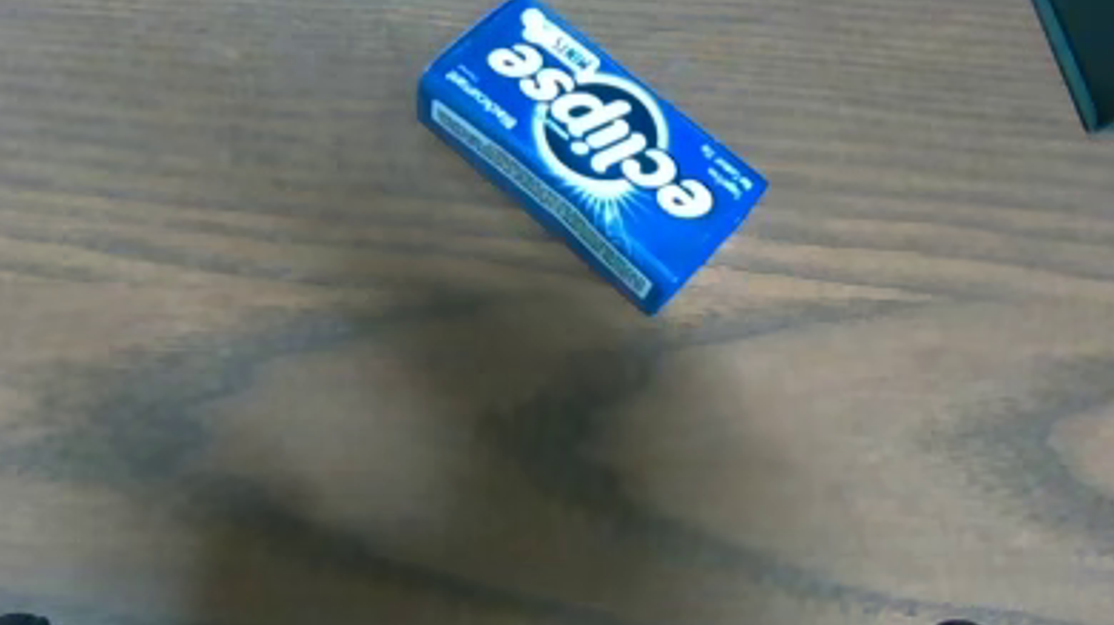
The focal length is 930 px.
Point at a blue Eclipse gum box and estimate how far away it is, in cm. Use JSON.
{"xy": [578, 141], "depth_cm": 20.9}
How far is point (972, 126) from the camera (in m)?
0.247
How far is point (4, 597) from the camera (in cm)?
18.8
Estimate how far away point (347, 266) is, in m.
0.219
